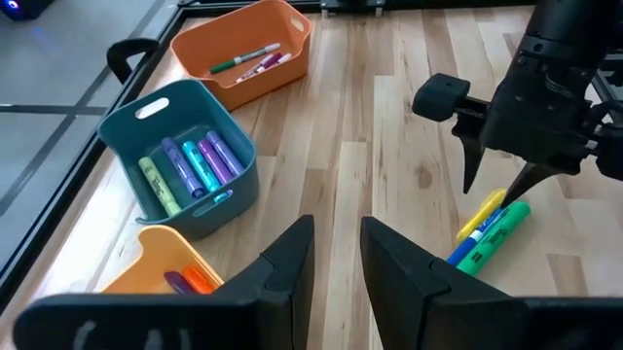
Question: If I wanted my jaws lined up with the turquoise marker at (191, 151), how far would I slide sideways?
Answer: 18.0 centimeters left

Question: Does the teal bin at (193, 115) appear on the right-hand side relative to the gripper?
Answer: no

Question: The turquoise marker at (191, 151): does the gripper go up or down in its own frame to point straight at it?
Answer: down

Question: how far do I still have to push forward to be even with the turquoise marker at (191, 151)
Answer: around 32.3 centimeters

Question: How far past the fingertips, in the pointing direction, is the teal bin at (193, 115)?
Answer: around 37.4 centimeters

